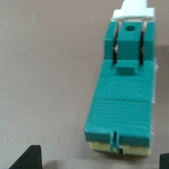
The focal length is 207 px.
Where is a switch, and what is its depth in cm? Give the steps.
Pixel: (124, 93)
Opposite edges: (99, 74), (155, 78)
Size in pixels = sqrt((155 - 99)^2 + (78 - 74)^2) = 56 px
Actual size ≈ 4.4 cm
Depth = focal length * actual size / size in pixels = 207 * 4.4 / 56 = 16.3 cm
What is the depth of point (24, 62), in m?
0.237
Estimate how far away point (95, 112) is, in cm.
14.4
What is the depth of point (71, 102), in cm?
18.9
